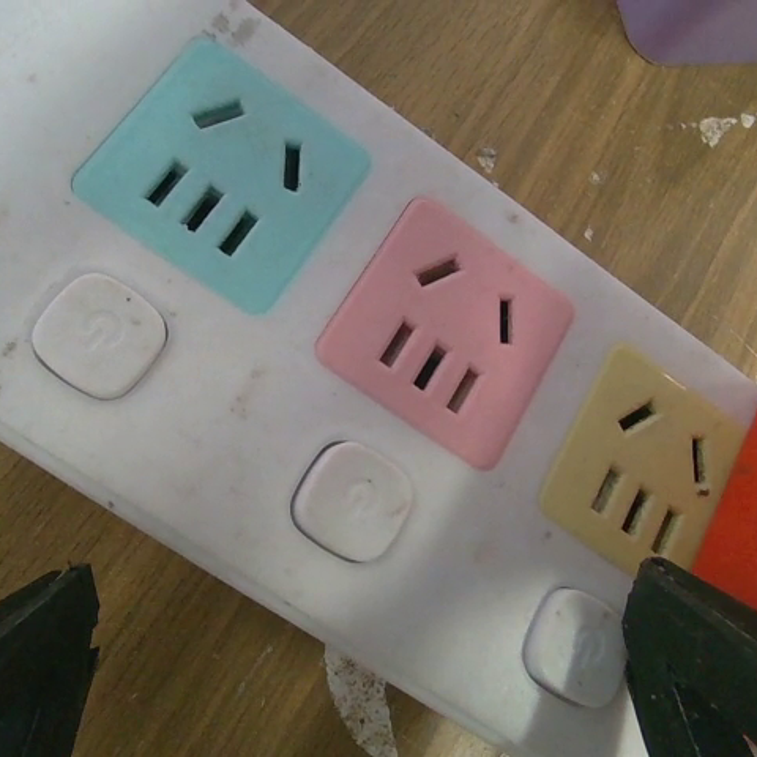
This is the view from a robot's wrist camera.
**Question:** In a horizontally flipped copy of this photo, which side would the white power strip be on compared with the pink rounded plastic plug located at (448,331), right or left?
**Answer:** Right.

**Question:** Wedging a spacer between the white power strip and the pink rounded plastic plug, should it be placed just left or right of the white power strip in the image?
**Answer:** Right.

